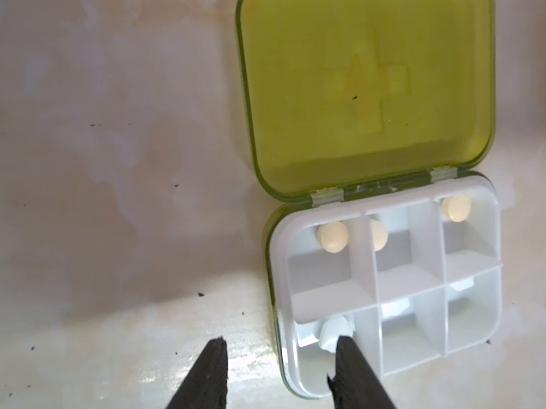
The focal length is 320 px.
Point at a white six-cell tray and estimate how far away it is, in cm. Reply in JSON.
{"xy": [419, 317], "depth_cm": 13.1}
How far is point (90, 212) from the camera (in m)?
0.10
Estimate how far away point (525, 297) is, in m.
0.15
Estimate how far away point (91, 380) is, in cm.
10.8
